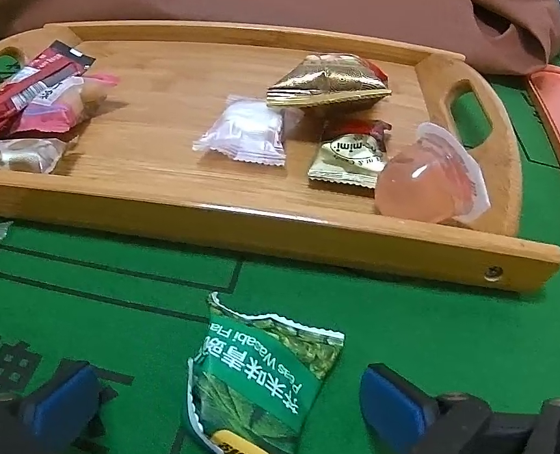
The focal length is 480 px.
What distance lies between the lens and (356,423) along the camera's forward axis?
0.15 meters

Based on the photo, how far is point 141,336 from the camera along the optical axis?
6.82 inches

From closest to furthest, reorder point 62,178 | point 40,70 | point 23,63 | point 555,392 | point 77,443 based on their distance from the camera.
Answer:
point 77,443
point 555,392
point 62,178
point 40,70
point 23,63

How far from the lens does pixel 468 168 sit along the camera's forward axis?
0.19 meters

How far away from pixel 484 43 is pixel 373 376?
1.224ft

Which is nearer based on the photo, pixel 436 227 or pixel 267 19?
pixel 436 227

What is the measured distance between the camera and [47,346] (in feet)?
0.54

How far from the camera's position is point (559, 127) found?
0.34 meters

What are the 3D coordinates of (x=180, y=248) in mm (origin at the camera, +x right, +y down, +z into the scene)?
(-44, 9, 211)

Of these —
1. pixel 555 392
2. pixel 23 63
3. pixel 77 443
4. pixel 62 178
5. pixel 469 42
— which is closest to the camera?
pixel 77 443

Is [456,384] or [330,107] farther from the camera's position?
[330,107]

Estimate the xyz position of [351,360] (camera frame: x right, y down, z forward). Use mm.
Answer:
(27, 48, 172)

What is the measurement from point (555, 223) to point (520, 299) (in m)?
0.08

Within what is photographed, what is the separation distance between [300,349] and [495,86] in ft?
1.14

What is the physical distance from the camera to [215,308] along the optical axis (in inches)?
7.09

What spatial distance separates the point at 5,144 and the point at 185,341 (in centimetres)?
14.9

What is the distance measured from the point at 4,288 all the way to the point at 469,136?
0.28 metres

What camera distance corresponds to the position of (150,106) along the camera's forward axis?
0.29 meters

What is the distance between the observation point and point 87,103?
26.9 centimetres

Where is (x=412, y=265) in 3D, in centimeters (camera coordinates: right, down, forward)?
(5.5, 1.5, 19.6)

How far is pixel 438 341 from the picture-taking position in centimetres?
18.1

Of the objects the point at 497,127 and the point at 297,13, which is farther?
the point at 297,13

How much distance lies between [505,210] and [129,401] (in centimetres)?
17.3
